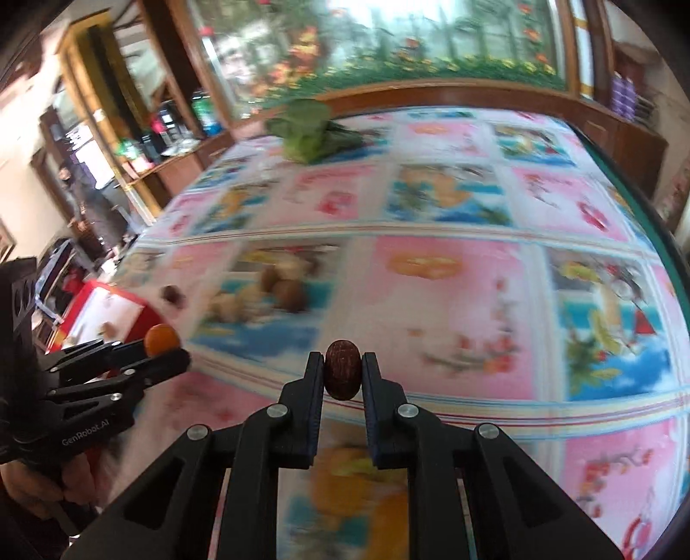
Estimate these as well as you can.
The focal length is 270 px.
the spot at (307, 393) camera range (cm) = 8.5
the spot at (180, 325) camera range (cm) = 22.1
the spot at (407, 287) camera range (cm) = 18.2
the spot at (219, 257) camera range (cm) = 27.2
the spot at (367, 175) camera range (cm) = 29.7
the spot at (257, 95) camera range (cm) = 104.3
